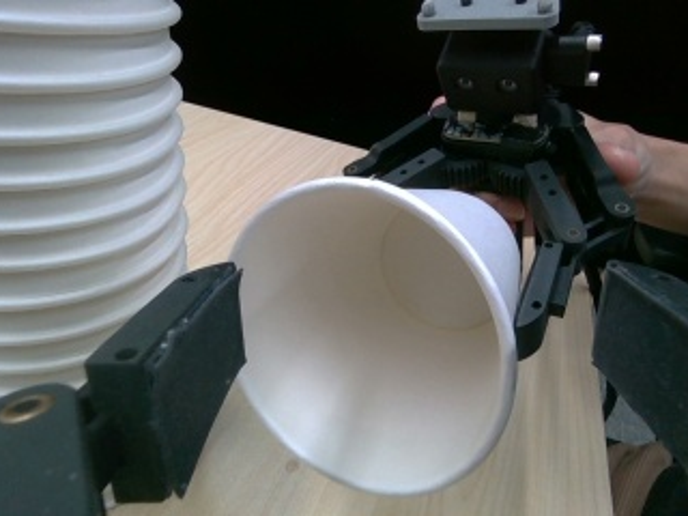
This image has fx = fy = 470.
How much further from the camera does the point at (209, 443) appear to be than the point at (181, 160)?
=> Approximately 6.4 cm.
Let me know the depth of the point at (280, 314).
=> Approximately 14.8 cm.
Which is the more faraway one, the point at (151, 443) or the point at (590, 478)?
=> The point at (590, 478).
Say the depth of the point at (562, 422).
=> Approximately 25.8 cm.
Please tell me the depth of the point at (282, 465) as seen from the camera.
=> Approximately 22.0 cm.
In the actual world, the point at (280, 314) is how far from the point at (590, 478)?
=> Approximately 19.3 cm.
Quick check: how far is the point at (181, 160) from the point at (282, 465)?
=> Approximately 14.5 cm.
